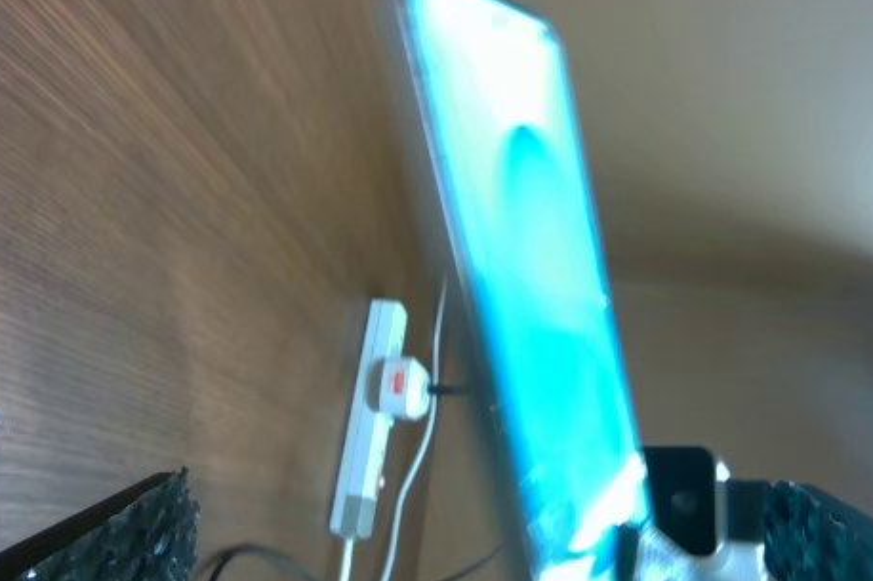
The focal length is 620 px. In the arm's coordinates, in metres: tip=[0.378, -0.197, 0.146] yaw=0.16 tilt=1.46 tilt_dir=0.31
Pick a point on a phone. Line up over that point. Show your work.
Phone: at (485, 50)
Going straight down, the gripper lands: left of the image
Error right in the image ≈ 0.036 m
Error up in the image ≈ 0.068 m
Image right, in the arm's axes = (cos(yaw), sin(yaw)) = (cos(0.16), sin(0.16)) = (0.987, 0.159)
Image up, in the arm's axes = (-sin(yaw), cos(yaw)) = (-0.159, 0.987)
Move = error right * image right + error up * image up = 0.036 * (0.987, 0.159) + 0.068 * (-0.159, 0.987) = (0.025, 0.073) m
Goal = tip + move = (0.378, -0.197) + (0.025, 0.073) = (0.403, -0.124) m
Distance to move = sqrt(0.025^2 + 0.073^2) = 0.077 m
Lined up before the move (within 0.02 m)? 0.077 >= 0.02, so no
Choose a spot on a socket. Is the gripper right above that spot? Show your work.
Socket: at (359, 482)
Going straight down, the gripper lands: left of the image
Error right in the image ≈ 0.340 m
Error up in the image ≈ -0.243 m
Image right, in the arm's axes = (cos(yaw), sin(yaw)) = (cos(0.16), sin(0.16)) = (0.987, 0.159)
Image up, in the arm's axes = (-sin(yaw), cos(yaw)) = (-0.159, 0.987)
Move = error right * image right + error up * image up = 0.340 * (0.987, 0.159) + (-0.243) * (-0.159, 0.987) = (0.374, -0.186) m
Goal = tip + move = (0.378, -0.197) + (0.374, -0.186) = (0.752, -0.383) m
Distance to move = sqrt(0.374^2 + (-0.186)^2) = 0.418 m
Lined up (within 0.02 m)? 0.418 >= 0.02, so no
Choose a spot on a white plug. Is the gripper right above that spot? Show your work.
White plug: at (405, 400)
Going straight down, the gripper lands: left of the image
Error right in the image ≈ 0.374 m
Error up in the image ≈ -0.185 m
Image right, in the arm's axes = (cos(yaw), sin(yaw)) = (cos(0.16), sin(0.16)) = (0.987, 0.159)
Image up, in the arm's axes = (-sin(yaw), cos(yaw)) = (-0.159, 0.987)
Move = error right * image right + error up * image up = 0.374 * (0.987, 0.159) + (-0.185) * (-0.159, 0.987) = (0.399, -0.123) m
Goal = tip + move = (0.378, -0.197) + (0.399, -0.123) = (0.777, -0.320) m
Distance to move = sqrt(0.399^2 + (-0.123)^2) = 0.418 m
Lined up (within 0.02 m)? 0.418 >= 0.02, so no
